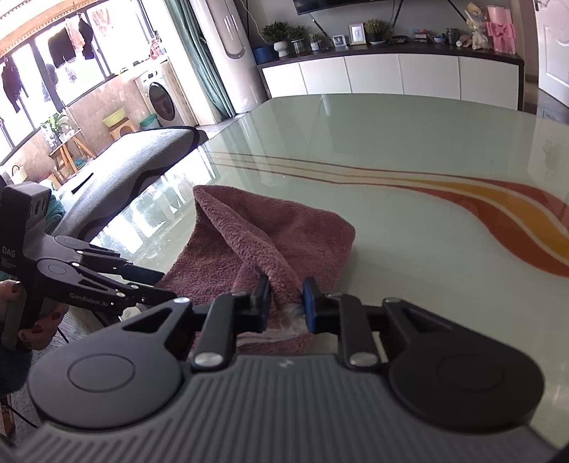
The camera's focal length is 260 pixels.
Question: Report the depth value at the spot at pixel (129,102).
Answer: Roughly 2615 millimeters.

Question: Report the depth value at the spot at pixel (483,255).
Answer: Roughly 200 millimeters.

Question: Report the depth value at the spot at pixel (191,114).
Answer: Roughly 2412 millimeters.

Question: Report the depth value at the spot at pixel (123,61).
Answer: Roughly 2369 millimeters.

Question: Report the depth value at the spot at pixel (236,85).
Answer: Roughly 2036 millimeters.

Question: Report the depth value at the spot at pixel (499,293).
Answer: Roughly 169 millimeters.

